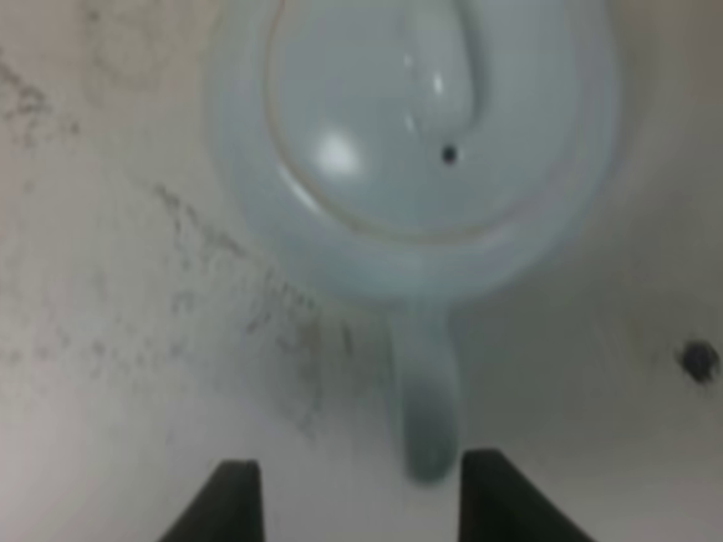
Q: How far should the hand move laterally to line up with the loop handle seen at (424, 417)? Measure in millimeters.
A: Right 21 millimeters.
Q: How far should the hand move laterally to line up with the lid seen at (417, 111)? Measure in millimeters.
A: Right 18 millimeters.
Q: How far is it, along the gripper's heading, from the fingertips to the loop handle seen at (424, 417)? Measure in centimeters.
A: 6.5 centimeters.
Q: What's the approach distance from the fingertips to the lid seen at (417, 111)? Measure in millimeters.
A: 87 millimeters.
